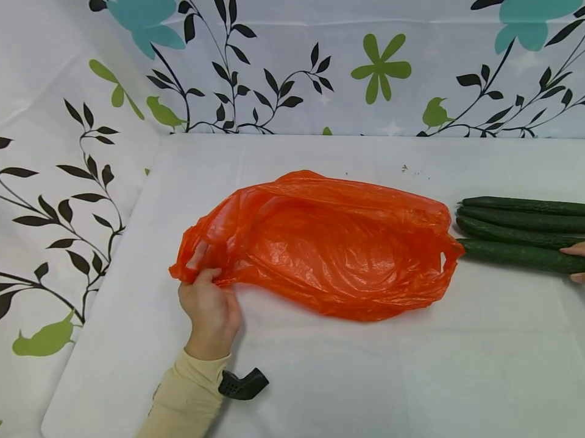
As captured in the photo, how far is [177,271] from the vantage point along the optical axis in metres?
0.389

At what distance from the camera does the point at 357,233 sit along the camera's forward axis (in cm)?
51.3

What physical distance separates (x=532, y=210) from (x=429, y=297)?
28.9 centimetres

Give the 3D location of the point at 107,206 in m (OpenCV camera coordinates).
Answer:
(-0.315, -0.023, 0.551)

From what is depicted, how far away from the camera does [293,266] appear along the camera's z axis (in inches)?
19.53

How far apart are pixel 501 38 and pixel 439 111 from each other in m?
0.159

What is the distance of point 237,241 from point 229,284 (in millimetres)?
86

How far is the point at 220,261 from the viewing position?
0.458m

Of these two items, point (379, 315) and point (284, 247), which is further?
point (284, 247)

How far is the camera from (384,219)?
39.2 centimetres

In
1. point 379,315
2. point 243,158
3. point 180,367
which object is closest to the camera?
point 180,367

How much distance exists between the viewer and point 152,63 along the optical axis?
531 mm

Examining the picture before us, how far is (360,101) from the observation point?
553mm

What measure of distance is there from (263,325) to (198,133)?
0.491m

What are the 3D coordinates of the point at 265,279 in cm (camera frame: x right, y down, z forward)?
(-3.9, 9.9, 44.0)

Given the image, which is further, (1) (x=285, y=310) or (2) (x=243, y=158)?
(2) (x=243, y=158)

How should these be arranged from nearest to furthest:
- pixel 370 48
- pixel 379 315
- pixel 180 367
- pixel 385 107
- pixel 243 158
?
pixel 180 367
pixel 379 315
pixel 370 48
pixel 385 107
pixel 243 158

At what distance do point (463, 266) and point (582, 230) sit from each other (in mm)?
224

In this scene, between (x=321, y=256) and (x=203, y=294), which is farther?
(x=321, y=256)

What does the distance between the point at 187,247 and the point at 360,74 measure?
42.0 centimetres

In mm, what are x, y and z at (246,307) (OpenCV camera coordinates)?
(-70, 154, 471)

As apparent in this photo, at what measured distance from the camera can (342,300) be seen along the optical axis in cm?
40.2

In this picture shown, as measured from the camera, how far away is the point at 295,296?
0.434m
